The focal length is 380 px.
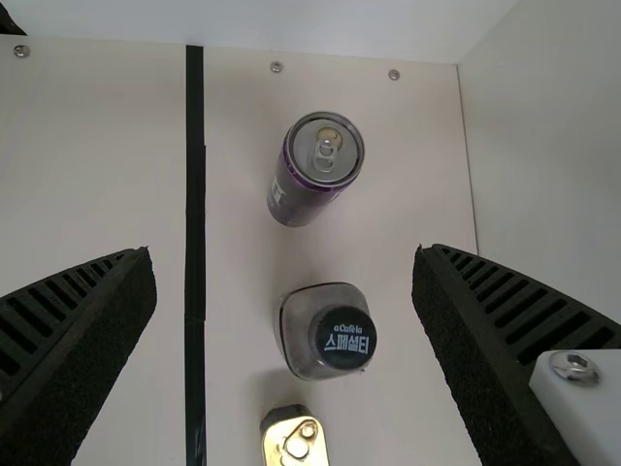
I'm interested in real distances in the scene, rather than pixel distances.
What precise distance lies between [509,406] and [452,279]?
0.123 ft

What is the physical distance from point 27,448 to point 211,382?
0.323 meters

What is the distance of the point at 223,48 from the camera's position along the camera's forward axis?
418mm

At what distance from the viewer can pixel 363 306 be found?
258 mm

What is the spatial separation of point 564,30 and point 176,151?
0.371 m

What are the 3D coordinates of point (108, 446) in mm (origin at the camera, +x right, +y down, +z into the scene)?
(-181, 191, 337)

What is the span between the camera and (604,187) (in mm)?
288

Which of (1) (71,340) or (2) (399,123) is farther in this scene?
(2) (399,123)

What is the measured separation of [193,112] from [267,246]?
16.1cm

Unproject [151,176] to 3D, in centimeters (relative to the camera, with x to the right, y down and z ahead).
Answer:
(-16.0, -5.6, 38.2)

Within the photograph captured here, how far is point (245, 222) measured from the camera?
1.284 feet

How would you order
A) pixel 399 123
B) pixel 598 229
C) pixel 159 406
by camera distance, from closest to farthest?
1. pixel 598 229
2. pixel 159 406
3. pixel 399 123

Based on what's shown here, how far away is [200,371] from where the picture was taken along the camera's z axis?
1.184ft

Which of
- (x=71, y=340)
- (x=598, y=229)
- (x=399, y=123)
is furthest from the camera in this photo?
(x=399, y=123)

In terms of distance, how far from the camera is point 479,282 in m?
0.094

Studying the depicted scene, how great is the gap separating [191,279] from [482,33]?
0.408 meters

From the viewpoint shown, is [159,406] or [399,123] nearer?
[159,406]

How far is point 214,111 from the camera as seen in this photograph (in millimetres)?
405

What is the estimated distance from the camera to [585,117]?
0.990 feet

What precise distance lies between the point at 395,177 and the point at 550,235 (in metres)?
0.165

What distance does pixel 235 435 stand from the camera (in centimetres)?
35.7

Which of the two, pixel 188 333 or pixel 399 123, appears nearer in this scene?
pixel 188 333

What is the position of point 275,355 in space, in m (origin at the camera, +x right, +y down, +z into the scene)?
(-0.036, 0.122, 0.376)
